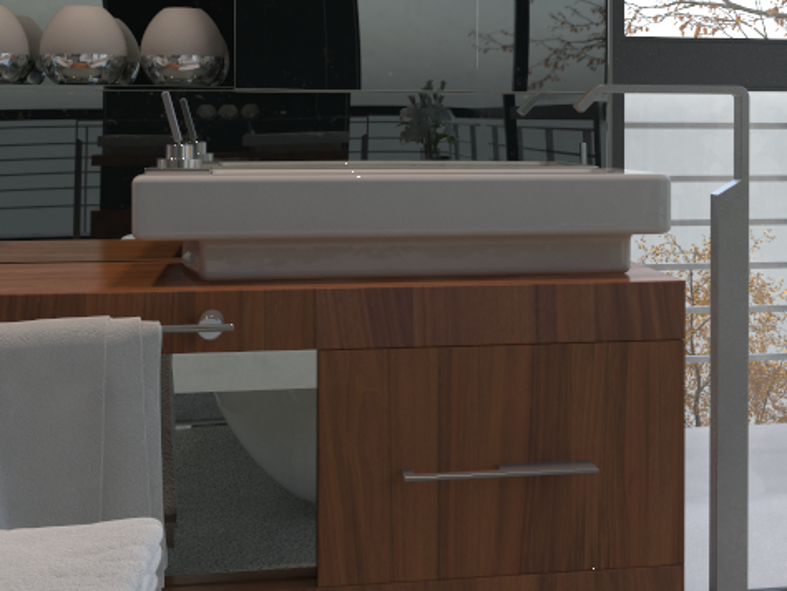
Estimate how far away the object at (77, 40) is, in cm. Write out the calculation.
Endpoints: (39, 44), (126, 44)
Actual size ≈ 14.2 cm
Size in the image = 126 − 39 = 87 px
Focal length ≈ 1470 px
Depth = focal length × actual size / size in the image = 1470 × 14.2 / 87 = 239.9 cm
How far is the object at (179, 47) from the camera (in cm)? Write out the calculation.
Endpoints: (140, 48), (227, 48)
Actual size ≈ 14.6 cm
Size in the image = 227 − 140 = 87 px
Depth = focal length × actual size / size in the image = 1470 × 14.6 / 87 = 246.7 cm
